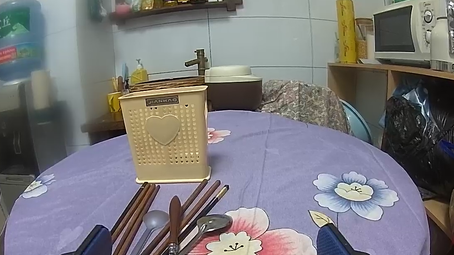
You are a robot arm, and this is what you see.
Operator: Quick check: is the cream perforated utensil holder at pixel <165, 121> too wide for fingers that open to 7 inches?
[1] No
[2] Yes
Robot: 1
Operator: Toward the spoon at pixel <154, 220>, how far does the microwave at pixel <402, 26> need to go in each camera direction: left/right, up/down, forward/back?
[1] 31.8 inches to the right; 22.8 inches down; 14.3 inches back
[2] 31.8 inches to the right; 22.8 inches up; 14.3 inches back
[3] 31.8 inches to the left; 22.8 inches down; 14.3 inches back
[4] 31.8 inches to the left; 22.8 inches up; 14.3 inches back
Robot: 3
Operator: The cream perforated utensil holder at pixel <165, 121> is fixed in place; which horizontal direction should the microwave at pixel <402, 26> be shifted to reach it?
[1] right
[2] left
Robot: 2
